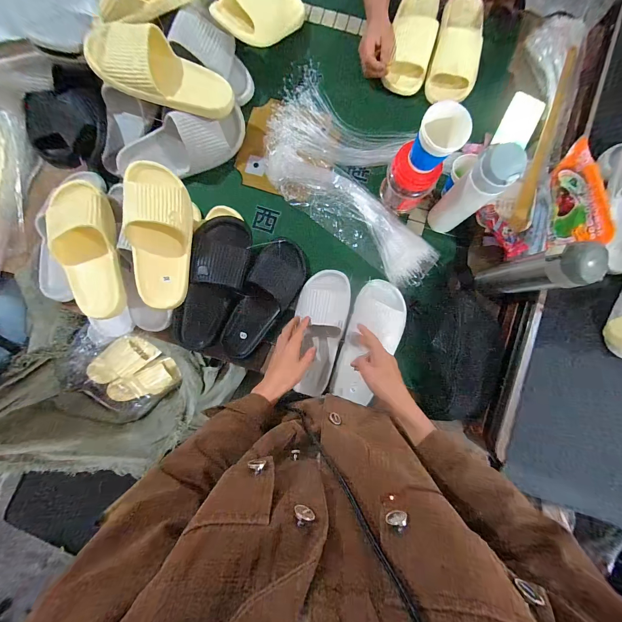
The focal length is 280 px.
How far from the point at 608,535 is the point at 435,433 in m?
0.738

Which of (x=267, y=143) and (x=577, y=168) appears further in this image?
(x=267, y=143)

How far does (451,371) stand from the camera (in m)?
0.592

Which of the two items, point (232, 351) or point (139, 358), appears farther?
point (139, 358)

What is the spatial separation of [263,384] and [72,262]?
0.418m

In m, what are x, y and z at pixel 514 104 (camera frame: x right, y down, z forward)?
(0.461, -0.467, 0.637)

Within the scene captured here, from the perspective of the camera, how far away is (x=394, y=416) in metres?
0.410

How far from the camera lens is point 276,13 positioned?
0.595m

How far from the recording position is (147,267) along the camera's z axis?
1.611 feet

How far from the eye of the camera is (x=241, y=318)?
599 millimetres

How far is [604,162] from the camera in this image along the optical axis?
50.9 centimetres

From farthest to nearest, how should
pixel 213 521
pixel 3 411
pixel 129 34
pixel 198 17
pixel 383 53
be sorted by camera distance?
pixel 3 411, pixel 383 53, pixel 198 17, pixel 129 34, pixel 213 521

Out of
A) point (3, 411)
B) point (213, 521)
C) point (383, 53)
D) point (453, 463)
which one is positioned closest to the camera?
point (213, 521)

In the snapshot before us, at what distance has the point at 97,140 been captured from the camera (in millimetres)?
615

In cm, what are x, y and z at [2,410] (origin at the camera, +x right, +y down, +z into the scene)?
(-81.3, 26.2, 74.2)

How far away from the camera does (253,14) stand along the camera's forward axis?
56.1 cm

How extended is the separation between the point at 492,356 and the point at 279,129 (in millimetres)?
676

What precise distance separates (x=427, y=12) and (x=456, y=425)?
3.037 ft

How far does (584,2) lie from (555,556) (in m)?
2.461

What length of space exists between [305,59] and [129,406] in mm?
1107

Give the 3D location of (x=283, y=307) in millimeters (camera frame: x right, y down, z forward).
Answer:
(-59, -8, 605)

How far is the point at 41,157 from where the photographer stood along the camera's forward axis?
0.690 metres

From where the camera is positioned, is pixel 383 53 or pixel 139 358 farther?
pixel 139 358
